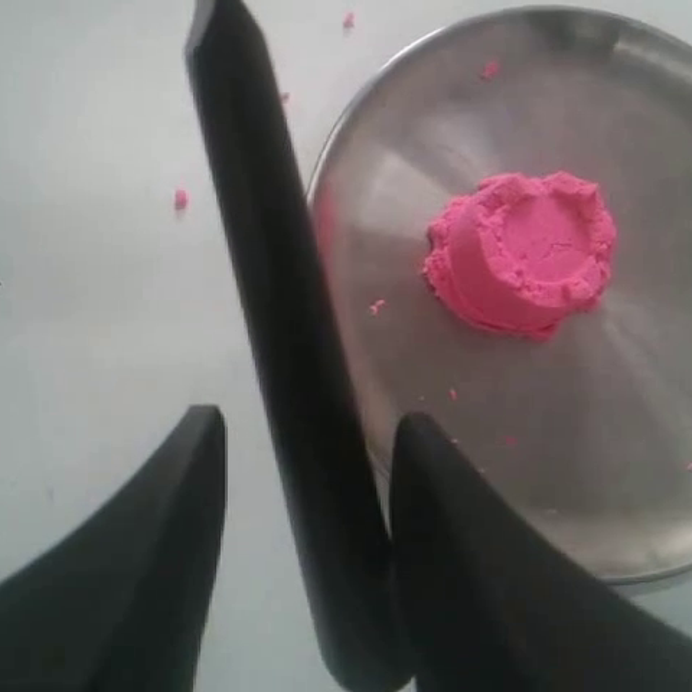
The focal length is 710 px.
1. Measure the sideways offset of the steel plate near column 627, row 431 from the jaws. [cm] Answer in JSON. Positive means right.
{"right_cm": 14.4}
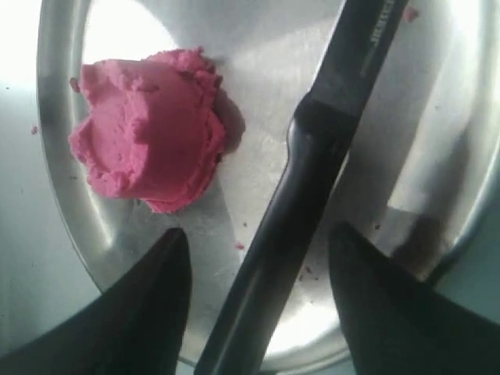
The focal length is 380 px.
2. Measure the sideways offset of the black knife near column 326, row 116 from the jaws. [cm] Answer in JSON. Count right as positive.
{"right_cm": 2.4}
